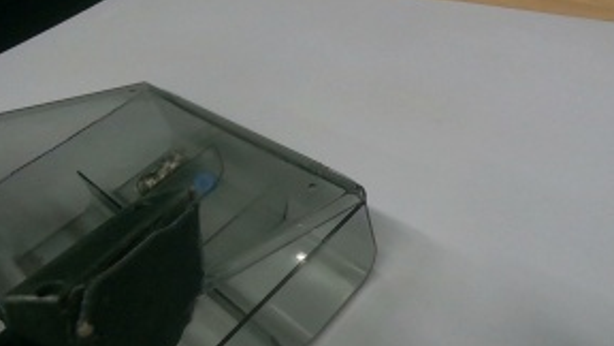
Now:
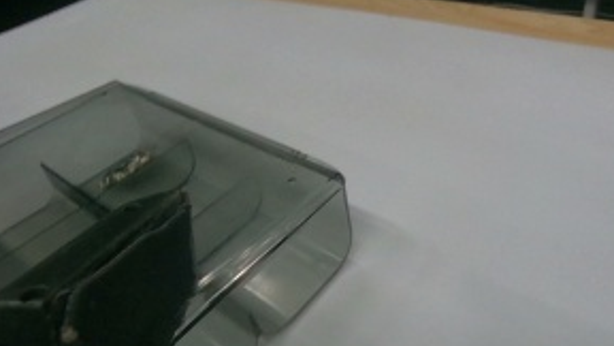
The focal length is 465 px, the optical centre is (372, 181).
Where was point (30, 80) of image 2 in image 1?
[71, 79]
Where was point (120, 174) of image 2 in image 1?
[151, 180]
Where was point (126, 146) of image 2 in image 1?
[158, 148]
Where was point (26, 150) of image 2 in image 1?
[62, 160]
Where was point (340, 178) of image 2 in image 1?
[360, 191]
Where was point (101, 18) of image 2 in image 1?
[135, 10]
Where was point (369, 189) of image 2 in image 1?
[397, 192]
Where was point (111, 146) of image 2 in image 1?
[144, 149]
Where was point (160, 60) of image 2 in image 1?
[191, 55]
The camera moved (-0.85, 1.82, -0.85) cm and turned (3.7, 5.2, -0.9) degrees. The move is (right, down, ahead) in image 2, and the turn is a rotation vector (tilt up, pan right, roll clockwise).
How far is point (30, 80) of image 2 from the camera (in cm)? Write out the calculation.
In image 1: (71, 79)
Lens distortion: small
With the camera's turn undone = (71, 79) rotated by (-3.7, -5.2, 0.9) degrees = (13, 99)
Parallax in y = 99 − 80 = 19 px
Pixels from centre = 99 − 181 = -82 px
Depth = (focal length × move down − pixels from centre × move ahead) / parallax = (465 × 1.82 − (-82) × (-0.85)) / 19 = (846.3 − 69.7) / 19 = 776.6 / 19 = 40.9 cm
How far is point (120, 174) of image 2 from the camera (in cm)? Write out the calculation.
In image 1: (151, 180)
Lens distortion: small
With the camera's turn undone = (151, 180) rotated by (-3.7, -5.2, 0.9) degrees = (96, 207)
Parallax in y = 207 − 174 = 33 px
Pixels from centre = 207 − 181 = 26 px
Depth = (focal length × move down − pixels from centre × move ahead) / parallax = (465 × 1.82 − 26 × (-0.85)) / 33 = (846.3 − (-22.1)) / 33 = 868.4 / 33 = 26.3 cm
